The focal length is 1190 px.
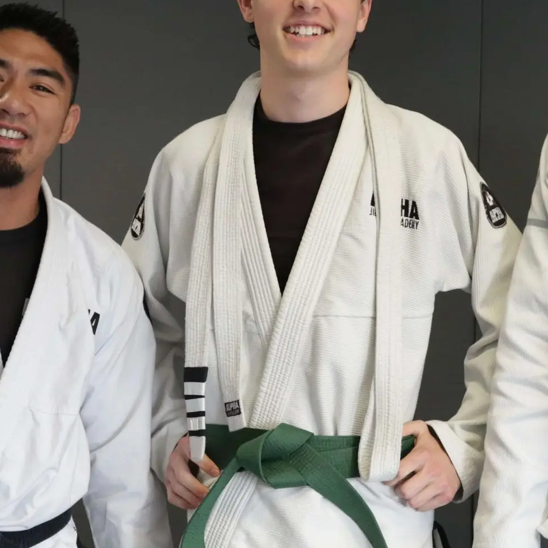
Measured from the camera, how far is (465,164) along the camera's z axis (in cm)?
196

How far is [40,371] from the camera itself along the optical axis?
70.4 inches

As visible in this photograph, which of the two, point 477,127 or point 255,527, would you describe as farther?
point 477,127

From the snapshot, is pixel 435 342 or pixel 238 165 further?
pixel 435 342

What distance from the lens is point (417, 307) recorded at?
1.90m

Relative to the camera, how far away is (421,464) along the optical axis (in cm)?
182

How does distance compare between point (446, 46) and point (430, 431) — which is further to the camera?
point (446, 46)

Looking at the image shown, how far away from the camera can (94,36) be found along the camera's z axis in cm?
264

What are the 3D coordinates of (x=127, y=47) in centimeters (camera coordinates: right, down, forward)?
(-32, -49, 260)

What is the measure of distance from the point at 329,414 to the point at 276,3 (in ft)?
2.14

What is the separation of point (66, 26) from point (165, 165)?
0.93 ft

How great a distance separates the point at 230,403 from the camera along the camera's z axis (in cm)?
187

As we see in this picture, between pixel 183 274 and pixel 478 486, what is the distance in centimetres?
60

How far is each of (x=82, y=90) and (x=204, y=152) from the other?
75 centimetres

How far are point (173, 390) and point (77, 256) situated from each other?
319 mm

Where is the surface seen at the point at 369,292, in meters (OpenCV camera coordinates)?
(0.15, 0.03, 1.87)

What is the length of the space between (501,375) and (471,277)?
22 cm

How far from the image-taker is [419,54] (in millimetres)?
2332

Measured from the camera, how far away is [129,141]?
261cm

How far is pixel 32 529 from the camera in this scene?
69.6 inches

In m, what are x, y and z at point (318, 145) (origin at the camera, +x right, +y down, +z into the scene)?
(0.07, -0.21, 1.96)
